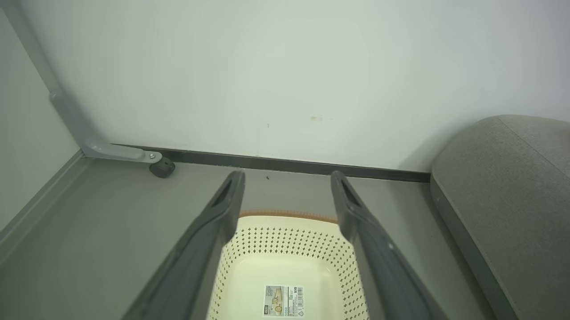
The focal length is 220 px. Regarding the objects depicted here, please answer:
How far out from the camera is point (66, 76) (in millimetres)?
485

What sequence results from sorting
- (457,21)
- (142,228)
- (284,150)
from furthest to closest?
(284,150)
(142,228)
(457,21)

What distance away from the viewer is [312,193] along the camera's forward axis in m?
0.674

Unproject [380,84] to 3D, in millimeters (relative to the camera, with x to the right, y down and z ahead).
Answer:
(228, -210, 519)

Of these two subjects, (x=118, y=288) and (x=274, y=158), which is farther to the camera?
(x=274, y=158)

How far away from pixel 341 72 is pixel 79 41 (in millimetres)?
583

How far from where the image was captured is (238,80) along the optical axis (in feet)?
1.671

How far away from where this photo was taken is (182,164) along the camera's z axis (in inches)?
26.82

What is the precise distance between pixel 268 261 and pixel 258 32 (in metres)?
0.508

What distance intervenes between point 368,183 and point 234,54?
56.4 cm

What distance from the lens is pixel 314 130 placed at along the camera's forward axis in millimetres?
613

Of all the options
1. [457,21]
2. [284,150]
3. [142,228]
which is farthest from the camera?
[284,150]

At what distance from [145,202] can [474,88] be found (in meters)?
0.905

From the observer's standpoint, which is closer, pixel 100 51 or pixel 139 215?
pixel 100 51

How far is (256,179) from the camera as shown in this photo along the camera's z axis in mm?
679

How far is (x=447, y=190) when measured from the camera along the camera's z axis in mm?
589

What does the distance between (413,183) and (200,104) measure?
2.437ft

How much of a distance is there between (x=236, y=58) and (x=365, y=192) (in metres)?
0.542

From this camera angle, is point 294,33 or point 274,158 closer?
point 294,33

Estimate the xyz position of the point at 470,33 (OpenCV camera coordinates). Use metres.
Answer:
(0.392, -0.293, 0.434)

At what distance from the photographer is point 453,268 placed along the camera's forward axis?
1.842 ft

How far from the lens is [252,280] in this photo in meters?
0.477

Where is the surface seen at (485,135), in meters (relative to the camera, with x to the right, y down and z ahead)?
(0.486, -0.084, 0.507)
